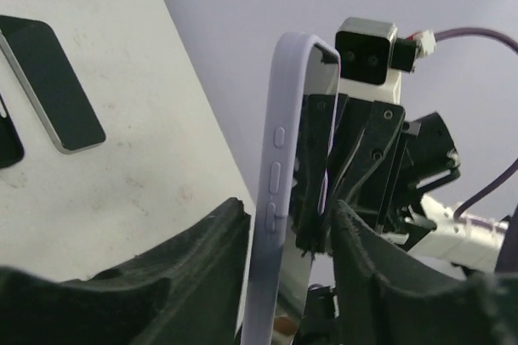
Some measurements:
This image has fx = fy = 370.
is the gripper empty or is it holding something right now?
It's holding something, a pale-edged phone-like object between its fingers.
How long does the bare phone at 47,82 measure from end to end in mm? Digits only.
147
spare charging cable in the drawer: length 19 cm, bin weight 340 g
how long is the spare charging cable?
The spare charging cable is 19 cm long.
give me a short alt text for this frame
Gripper holding a pale phone-like object
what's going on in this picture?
Black ridged gripper fingers hold a pale-edged phone-like object upright, with dark flat devices on a light table to the left and another black robot arm or gripper behind.
